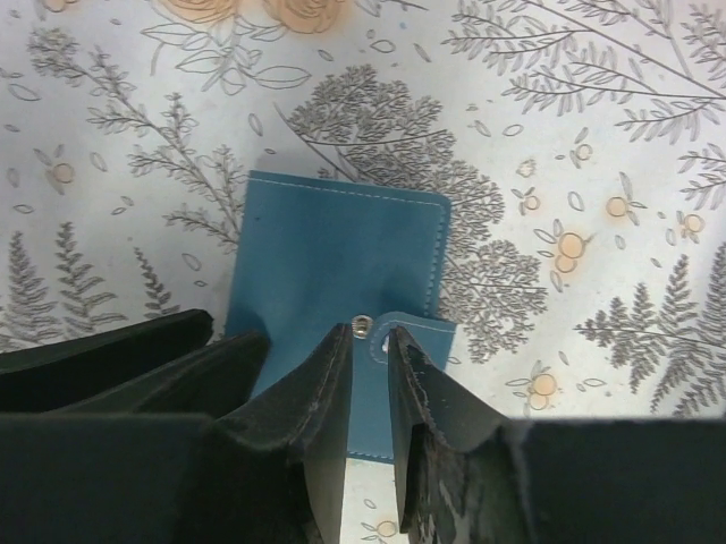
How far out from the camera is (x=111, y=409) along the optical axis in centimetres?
12.2

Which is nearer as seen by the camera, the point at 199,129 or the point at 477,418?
the point at 477,418

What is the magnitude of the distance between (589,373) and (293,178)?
0.147m

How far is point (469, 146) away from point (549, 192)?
0.038m

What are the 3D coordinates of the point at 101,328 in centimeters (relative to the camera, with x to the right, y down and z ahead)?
(-10.6, 2.3, 19.9)

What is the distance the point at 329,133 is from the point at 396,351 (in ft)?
0.337

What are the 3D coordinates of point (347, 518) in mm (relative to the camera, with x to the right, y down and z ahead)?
(-7, 108, 213)

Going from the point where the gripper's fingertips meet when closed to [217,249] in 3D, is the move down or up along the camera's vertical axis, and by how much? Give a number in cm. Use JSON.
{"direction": "up", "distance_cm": 2.9}

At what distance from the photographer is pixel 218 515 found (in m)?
0.036

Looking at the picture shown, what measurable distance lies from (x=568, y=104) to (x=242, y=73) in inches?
5.00

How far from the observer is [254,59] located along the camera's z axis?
0.186m

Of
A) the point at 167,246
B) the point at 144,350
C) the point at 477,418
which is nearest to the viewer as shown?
the point at 477,418

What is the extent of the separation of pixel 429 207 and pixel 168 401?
0.340 feet

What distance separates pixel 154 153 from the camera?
190mm

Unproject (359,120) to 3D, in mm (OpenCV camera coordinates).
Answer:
(-2, -58, 190)

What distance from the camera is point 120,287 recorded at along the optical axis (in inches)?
7.74

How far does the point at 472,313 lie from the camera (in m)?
0.202

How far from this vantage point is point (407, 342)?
0.413 feet

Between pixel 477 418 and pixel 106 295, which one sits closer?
pixel 477 418

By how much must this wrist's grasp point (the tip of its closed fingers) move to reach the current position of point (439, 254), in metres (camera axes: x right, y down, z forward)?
(0.025, -0.026, 0.026)

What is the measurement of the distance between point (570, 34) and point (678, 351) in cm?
13.9

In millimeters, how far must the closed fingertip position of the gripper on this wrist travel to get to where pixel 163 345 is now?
79

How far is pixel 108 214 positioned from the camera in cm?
19.3

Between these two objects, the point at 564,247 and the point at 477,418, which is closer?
the point at 477,418

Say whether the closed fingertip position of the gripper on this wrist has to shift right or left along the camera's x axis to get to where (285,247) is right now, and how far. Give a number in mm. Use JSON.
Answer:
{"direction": "left", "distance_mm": 30}

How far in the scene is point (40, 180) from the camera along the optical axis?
0.625ft

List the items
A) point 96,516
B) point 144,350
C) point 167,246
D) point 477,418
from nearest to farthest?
1. point 96,516
2. point 477,418
3. point 144,350
4. point 167,246
